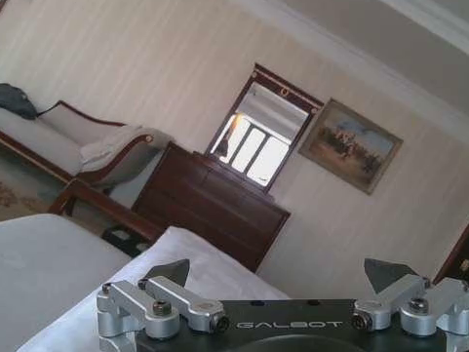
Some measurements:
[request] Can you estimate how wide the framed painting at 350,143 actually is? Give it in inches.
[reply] 32.6
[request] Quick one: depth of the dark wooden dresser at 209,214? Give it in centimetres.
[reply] 319.3
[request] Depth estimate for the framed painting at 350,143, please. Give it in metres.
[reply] 3.652
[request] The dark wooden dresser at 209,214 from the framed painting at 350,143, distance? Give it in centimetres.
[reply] 149.9
